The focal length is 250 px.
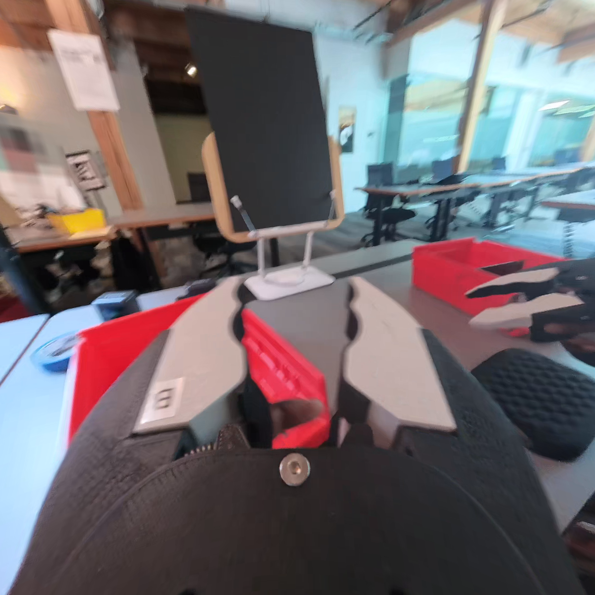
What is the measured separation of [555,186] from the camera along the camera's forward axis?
14.006 feet

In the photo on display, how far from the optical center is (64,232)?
1.564 meters

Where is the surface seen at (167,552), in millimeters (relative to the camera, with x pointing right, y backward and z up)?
(-20, -39, -40)

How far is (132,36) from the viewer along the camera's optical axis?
440.0cm

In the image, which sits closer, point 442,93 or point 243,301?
point 243,301

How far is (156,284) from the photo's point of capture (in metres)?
1.996

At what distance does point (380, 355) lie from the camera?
0.278 ft

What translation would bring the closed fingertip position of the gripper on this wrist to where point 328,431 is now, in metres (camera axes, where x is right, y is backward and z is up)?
(0.008, 0.099, -0.035)

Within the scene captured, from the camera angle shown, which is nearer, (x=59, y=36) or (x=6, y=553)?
(x=6, y=553)

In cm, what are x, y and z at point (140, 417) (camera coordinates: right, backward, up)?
(-4.1, -6.5, -3.1)

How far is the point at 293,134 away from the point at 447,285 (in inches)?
19.84

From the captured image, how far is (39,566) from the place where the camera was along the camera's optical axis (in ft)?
0.135

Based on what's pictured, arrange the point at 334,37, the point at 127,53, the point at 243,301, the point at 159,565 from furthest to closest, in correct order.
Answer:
1. the point at 127,53
2. the point at 334,37
3. the point at 243,301
4. the point at 159,565

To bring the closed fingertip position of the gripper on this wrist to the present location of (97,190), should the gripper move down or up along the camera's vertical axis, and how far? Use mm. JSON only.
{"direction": "up", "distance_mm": 1030}

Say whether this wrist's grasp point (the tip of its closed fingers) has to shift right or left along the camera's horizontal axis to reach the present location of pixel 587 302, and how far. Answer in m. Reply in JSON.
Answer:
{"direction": "right", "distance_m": 0.276}

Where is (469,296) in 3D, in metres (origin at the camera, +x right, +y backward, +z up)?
(0.237, -0.343, 0.001)

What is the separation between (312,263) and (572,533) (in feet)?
2.409

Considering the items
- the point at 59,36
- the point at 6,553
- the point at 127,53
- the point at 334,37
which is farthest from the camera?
the point at 127,53

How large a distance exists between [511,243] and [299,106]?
379.6 centimetres

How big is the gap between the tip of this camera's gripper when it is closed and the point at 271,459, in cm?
11.1

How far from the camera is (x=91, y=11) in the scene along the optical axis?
2854 millimetres

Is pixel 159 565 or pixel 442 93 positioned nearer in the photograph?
pixel 159 565

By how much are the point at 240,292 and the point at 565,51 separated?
801.8cm

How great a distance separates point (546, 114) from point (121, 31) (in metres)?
7.959

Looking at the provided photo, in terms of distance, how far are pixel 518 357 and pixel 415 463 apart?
46.9 centimetres

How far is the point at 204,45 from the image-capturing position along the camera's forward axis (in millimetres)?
506

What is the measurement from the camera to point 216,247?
189.8 cm
